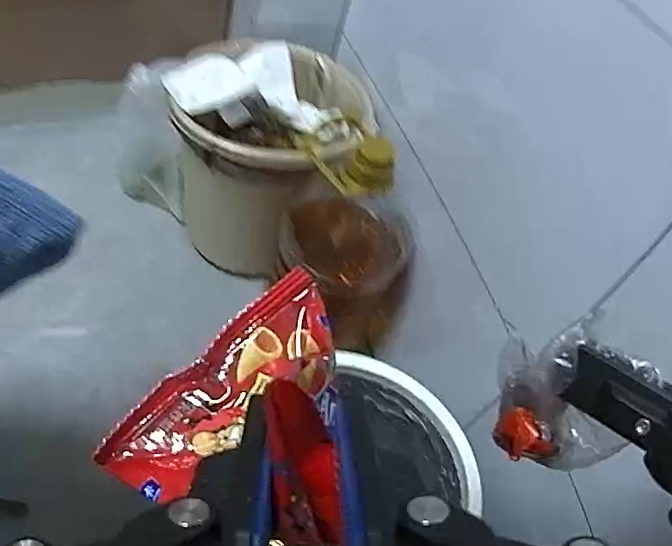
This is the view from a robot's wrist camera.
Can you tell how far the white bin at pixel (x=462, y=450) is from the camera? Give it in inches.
17.3 in
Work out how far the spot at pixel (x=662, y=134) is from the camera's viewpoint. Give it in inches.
11.8 in
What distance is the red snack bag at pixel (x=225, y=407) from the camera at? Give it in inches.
5.1 in
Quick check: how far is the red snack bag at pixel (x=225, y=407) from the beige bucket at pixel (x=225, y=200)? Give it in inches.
22.6 in
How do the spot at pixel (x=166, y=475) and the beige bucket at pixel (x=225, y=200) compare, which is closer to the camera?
the spot at pixel (x=166, y=475)
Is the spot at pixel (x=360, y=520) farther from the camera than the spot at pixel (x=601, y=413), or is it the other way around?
the spot at pixel (x=601, y=413)
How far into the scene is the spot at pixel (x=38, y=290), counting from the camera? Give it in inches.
28.2 in
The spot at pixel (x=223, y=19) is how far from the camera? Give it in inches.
34.8 in
